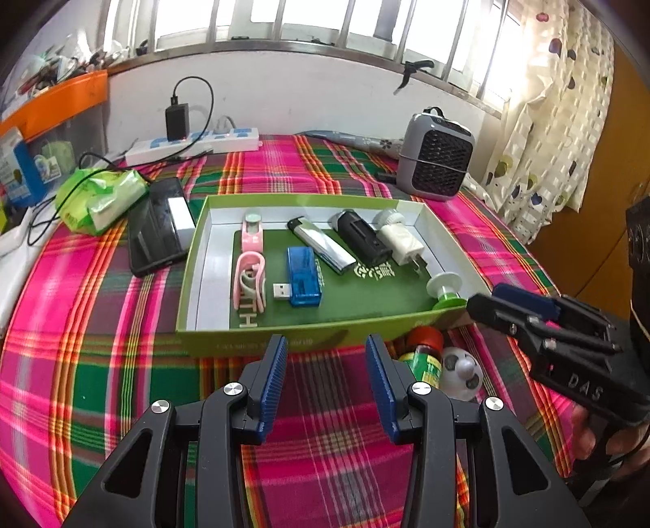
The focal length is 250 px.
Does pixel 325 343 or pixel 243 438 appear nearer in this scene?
pixel 243 438

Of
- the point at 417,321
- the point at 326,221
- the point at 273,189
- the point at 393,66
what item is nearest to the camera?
the point at 417,321

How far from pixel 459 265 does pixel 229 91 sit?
523 millimetres

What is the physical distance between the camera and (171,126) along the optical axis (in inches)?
12.41

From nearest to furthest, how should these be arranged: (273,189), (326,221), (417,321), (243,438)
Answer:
1. (243,438)
2. (417,321)
3. (326,221)
4. (273,189)

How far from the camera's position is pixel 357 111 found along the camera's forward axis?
1.560 feet

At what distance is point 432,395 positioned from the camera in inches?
2.85

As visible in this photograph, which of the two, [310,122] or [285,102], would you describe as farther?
[310,122]

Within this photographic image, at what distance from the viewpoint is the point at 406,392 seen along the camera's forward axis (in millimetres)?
77

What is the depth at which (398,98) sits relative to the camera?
45.9cm

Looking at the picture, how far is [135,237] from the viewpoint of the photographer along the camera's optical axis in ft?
0.637

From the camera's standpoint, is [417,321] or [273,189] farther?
[273,189]

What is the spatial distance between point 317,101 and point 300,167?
228 mm

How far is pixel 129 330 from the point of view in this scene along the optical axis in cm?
14.4

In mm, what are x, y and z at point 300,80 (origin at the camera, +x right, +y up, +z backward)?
(-48, 408, -402)

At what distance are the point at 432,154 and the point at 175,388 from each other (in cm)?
38.8

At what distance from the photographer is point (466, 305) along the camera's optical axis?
0.143 metres

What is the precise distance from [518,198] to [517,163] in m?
0.156

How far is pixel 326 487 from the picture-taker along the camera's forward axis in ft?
0.342

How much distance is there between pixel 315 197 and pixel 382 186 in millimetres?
148

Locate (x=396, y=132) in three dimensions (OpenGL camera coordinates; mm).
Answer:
(178, 353, -523)

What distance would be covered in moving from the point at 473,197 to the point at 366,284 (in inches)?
15.50

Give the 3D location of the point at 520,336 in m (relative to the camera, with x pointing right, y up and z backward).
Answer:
(0.108, -0.033, -0.104)
